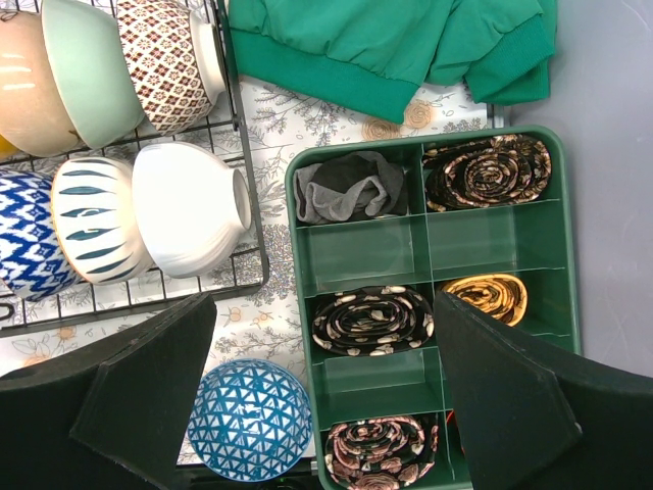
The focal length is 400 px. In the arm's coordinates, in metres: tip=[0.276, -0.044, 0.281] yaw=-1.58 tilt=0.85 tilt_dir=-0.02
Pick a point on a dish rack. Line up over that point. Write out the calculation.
Dish rack: at (243, 275)
Spot straight below the gripper: (323, 261)
Offset right in the image ≈ -0.084 m
Offset up in the image ≈ -0.015 m
Image right, in the arm's axes = (cos(yaw), sin(yaw)) = (cos(-1.58), sin(-1.58)) = (-0.009, -1.000)
Image up, in the arm's axes = (-sin(yaw), cos(yaw)) = (1.000, -0.009)
Move = offset right * image right + offset up * image up = -0.084 * (-0.009, -1.000) + (-0.015) * (1.000, -0.009) = (-0.014, 0.084) m
Goal = tip + move = (0.276, -0.044) + (-0.014, 0.084) = (0.262, 0.040) m
Length of the move = sqrt((-0.014)^2 + 0.084^2) = 0.085 m
Lined up before moving (within 0.02 m)? 0.085 >= 0.02, so no
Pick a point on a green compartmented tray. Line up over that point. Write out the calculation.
Green compartmented tray: at (422, 249)
Spot straight below the gripper: (323, 261)
Offset right in the image ≈ 0.093 m
Offset up in the image ≈ 0.014 m
Image right, in the arm's axes = (cos(yaw), sin(yaw)) = (cos(-1.58), sin(-1.58)) = (-0.009, -1.000)
Image up, in the arm's axes = (-sin(yaw), cos(yaw)) = (1.000, -0.009)
Move = offset right * image right + offset up * image up = 0.093 * (-0.009, -1.000) + 0.014 * (1.000, -0.009) = (0.013, -0.093) m
Goal = tip + move = (0.276, -0.044) + (0.013, -0.093) = (0.289, -0.137) m
Length of the move = sqrt(0.013^2 + (-0.093)^2) = 0.094 m
Lined up before moving (within 0.02 m)? 0.094 >= 0.02, so no
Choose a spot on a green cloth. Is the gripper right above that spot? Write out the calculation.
Green cloth: at (361, 55)
Spot straight below the gripper: (323, 261)
Offset right in the image ≈ 0.034 m
Offset up in the image ≈ 0.190 m
Image right, in the arm's axes = (cos(yaw), sin(yaw)) = (cos(-1.58), sin(-1.58)) = (-0.009, -1.000)
Image up, in the arm's axes = (-sin(yaw), cos(yaw)) = (1.000, -0.009)
Move = offset right * image right + offset up * image up = 0.034 * (-0.009, -1.000) + 0.190 * (1.000, -0.009) = (0.190, -0.036) m
Goal = tip + move = (0.276, -0.044) + (0.190, -0.036) = (0.466, -0.080) m
Length of the move = sqrt(0.190^2 + (-0.036)^2) = 0.193 m
Lined up (within 0.02 m)? 0.193 >= 0.02, so no
